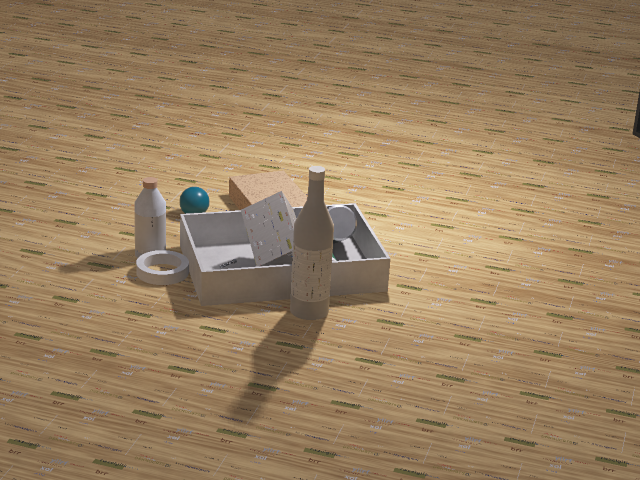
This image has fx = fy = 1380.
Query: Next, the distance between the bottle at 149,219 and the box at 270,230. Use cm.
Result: 25
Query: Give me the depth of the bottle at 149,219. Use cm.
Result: 280
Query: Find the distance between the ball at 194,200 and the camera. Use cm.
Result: 300
